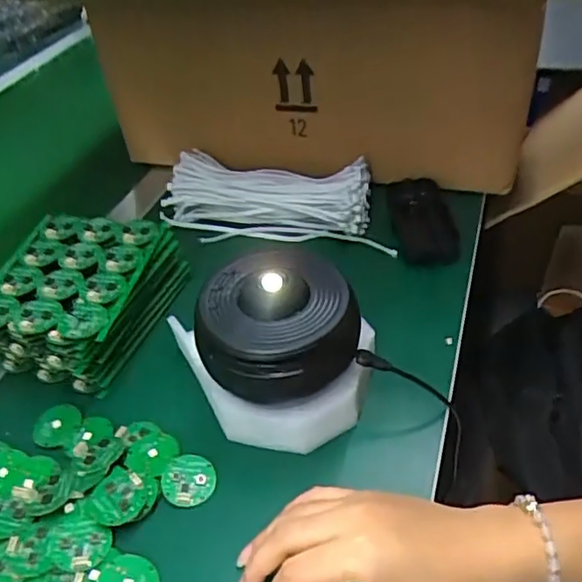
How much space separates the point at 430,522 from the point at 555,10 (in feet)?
1.611

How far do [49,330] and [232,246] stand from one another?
0.682 ft

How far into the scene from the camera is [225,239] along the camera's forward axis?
0.572 meters

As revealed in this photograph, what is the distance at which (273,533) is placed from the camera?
32.4 centimetres

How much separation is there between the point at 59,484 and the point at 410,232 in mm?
357

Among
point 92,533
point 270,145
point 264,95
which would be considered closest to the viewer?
point 92,533

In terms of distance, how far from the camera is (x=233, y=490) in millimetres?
386

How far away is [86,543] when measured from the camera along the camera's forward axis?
35.4 cm

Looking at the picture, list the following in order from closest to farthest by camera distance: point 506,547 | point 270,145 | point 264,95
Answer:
point 506,547 < point 264,95 < point 270,145

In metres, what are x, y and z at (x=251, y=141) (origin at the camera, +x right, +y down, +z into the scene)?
(-0.043, -0.164, 0.642)

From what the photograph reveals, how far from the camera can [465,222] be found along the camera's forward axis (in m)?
0.567

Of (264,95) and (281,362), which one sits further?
(264,95)

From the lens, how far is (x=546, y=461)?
720 mm

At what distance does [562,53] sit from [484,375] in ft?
1.288

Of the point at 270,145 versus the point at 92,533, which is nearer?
the point at 92,533

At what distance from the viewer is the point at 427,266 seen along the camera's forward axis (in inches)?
21.04

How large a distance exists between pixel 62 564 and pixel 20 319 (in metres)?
0.171

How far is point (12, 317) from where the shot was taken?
0.424 metres

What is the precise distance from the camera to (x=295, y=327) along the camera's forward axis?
1.149 ft

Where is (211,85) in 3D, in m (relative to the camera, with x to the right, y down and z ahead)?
(-0.076, -0.197, 0.561)

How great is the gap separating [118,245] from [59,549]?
22.9 centimetres

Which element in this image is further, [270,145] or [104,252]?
[270,145]

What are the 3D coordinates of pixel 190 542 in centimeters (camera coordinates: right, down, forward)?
(-6.2, 15.4, 36.0)
